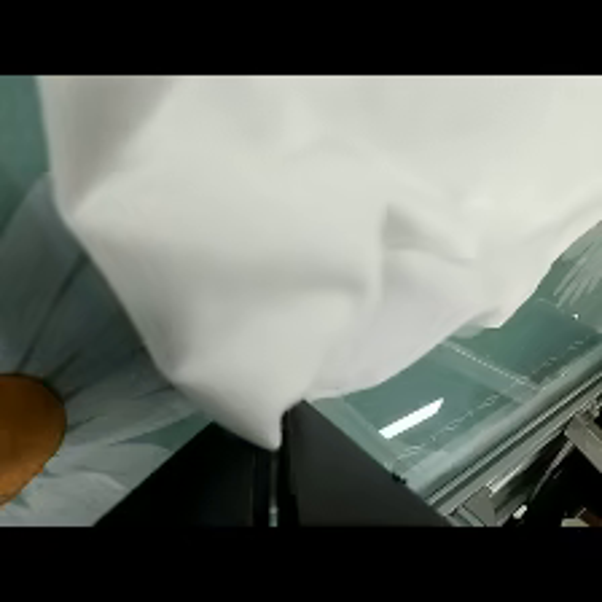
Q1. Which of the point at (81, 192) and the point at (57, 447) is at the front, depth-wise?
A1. point at (81, 192)

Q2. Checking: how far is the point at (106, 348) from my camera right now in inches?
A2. 5.1

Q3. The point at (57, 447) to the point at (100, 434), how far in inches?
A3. 0.4

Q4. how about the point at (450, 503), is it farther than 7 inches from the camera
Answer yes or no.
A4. Yes

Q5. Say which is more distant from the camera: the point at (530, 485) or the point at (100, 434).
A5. point at (530, 485)

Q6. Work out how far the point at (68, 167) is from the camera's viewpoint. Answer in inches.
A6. 4.0

